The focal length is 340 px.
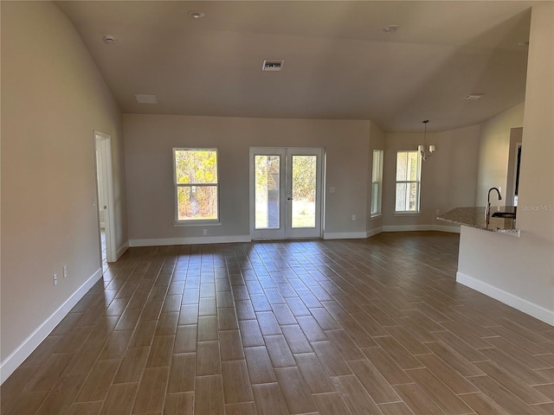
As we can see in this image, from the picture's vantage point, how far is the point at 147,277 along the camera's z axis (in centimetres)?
449

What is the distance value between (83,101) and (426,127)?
6659 mm

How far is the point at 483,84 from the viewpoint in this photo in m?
5.41

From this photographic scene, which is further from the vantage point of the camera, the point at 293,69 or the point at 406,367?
the point at 293,69

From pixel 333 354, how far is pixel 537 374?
141 centimetres

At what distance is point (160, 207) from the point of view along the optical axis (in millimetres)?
6309

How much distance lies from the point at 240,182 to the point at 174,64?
258 cm

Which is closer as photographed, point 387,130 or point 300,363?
point 300,363

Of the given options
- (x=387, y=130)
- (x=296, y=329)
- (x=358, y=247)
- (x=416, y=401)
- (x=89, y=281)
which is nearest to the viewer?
(x=416, y=401)

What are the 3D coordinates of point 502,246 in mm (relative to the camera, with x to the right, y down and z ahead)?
(2446, 427, 3643)

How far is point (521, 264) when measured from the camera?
11.2 feet

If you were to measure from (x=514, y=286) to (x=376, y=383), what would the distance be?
2215 mm

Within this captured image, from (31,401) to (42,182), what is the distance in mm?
1746

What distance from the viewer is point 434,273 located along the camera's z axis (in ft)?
15.5

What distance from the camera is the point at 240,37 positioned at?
3.99 metres

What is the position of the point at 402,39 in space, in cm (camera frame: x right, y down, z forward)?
(151, -203, 405)

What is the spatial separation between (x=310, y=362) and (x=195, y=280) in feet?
7.56

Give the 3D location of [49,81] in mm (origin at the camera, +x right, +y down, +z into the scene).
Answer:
(-2124, -1177, 3139)

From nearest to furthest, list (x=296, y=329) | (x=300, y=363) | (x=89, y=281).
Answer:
(x=300, y=363) → (x=296, y=329) → (x=89, y=281)

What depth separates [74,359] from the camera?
2559mm

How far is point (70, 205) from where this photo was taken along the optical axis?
11.8ft

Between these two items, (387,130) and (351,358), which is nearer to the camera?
(351,358)

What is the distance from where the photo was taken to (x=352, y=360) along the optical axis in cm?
254
